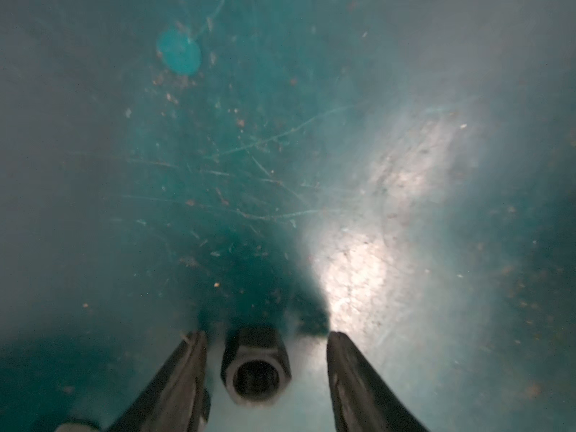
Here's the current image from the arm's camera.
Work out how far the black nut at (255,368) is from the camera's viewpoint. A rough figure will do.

10 centimetres.

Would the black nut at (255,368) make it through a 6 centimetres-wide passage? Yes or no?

Yes.

